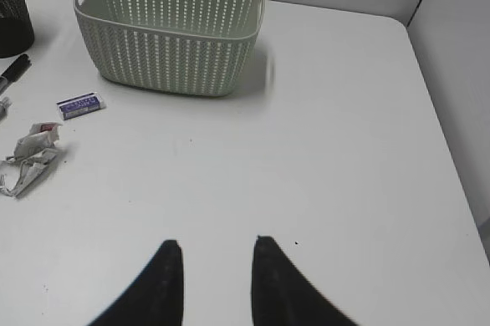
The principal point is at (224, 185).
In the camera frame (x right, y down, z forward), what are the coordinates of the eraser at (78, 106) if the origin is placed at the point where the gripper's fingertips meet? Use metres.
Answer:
[-0.159, -0.112, 0.331]
